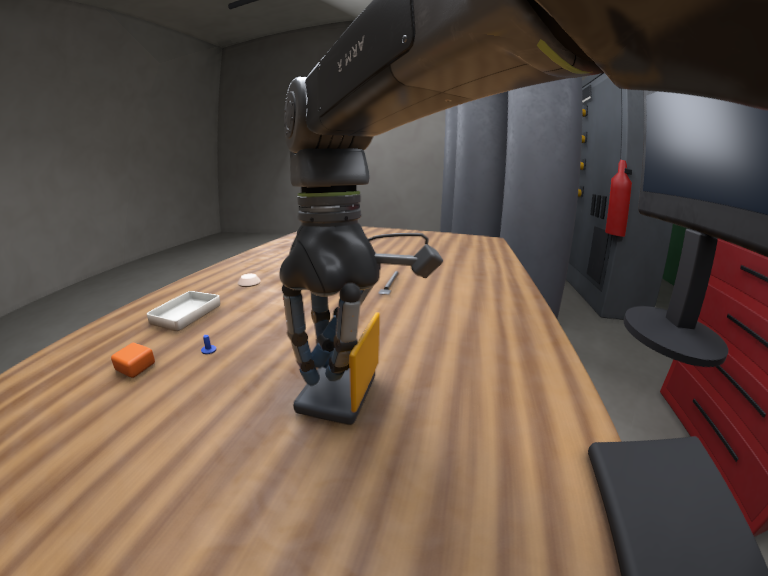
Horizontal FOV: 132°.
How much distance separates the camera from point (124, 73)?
274.2 cm

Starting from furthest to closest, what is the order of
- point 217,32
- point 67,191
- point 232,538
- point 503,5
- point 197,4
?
point 217,32, point 197,4, point 67,191, point 232,538, point 503,5

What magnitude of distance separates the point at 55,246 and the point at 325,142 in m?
4.241

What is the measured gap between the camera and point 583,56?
0.246ft

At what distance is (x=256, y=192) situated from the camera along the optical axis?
5.143 m

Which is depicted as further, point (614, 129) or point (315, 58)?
point (315, 58)

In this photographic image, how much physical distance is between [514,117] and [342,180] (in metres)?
1.508

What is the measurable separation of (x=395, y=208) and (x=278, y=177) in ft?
6.507

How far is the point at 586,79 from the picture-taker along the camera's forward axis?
7.958ft

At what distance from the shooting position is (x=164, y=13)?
105.29 inches

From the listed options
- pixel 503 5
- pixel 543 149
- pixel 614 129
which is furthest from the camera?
pixel 614 129

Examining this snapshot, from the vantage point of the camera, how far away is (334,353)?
0.315 m

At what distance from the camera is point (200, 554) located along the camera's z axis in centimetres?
16.3

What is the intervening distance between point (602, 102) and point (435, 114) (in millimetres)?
2472

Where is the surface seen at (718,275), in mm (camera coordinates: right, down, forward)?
(1533, -57, 969)

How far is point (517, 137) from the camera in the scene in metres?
1.407

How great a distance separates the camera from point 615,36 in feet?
0.178

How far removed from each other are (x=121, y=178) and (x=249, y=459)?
4712mm

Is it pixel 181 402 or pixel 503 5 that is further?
pixel 181 402

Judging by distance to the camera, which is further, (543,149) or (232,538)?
(543,149)

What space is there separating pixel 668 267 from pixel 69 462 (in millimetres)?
5421

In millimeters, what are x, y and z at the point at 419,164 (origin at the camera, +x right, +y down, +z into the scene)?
(502, -1747, 4463)

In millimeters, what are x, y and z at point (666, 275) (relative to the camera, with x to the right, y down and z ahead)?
(3983, -176, 3497)
